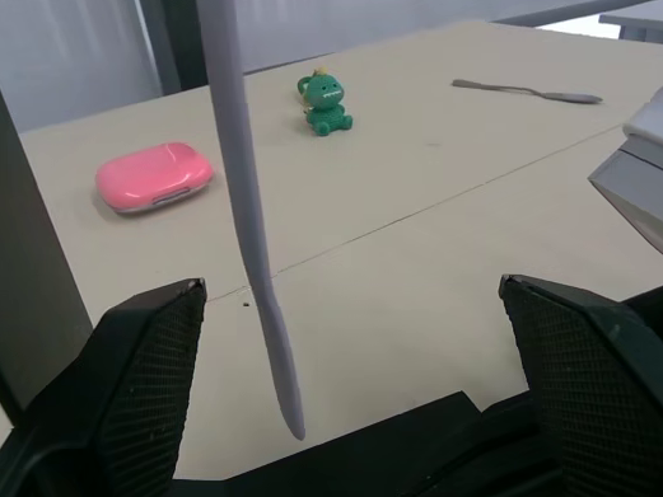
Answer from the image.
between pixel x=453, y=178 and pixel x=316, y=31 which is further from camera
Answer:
Pixel x=316, y=31.
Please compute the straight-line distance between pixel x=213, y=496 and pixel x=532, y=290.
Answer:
Roughly 124 millimeters.
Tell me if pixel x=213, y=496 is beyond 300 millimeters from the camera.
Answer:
No.
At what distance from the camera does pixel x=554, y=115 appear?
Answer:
Roughly 432 millimeters.
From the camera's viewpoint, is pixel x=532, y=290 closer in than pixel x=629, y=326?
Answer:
No.
